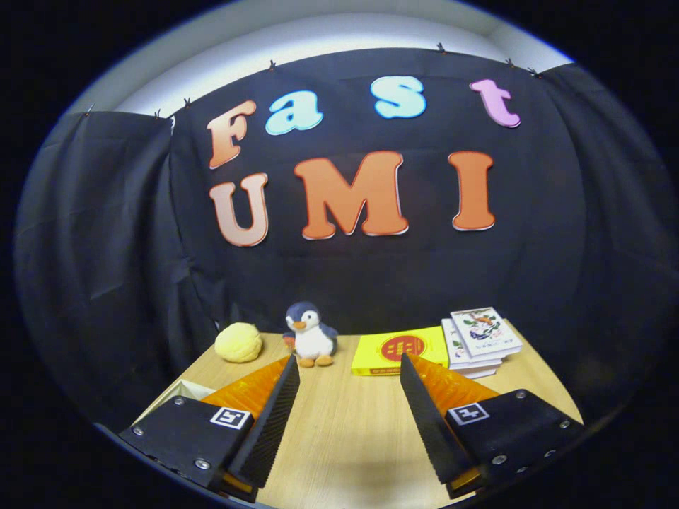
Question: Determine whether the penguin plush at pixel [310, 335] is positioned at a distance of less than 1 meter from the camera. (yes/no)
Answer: Yes.

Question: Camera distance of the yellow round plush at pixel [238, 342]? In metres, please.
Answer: 0.627 meters.

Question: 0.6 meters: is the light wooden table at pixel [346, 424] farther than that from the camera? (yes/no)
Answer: No.

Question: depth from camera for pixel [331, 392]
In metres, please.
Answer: 0.499 meters.

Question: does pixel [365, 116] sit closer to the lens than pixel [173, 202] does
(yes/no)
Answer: Yes.

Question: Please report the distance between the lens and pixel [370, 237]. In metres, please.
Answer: 0.767 meters.

